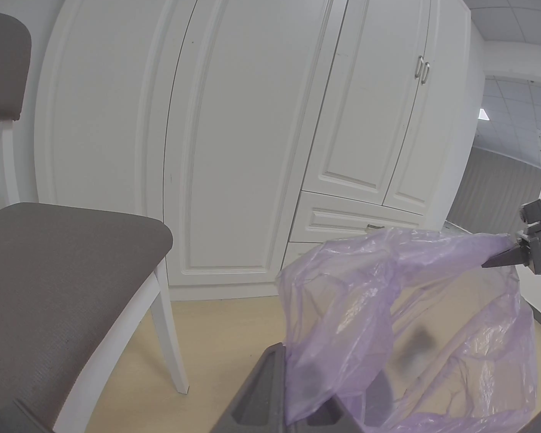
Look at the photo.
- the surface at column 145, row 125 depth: 43.3cm
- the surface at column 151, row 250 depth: 19.0cm
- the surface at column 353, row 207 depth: 71.7cm
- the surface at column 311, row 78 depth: 50.9cm
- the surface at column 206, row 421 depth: 29.4cm
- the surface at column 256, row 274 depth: 70.2cm
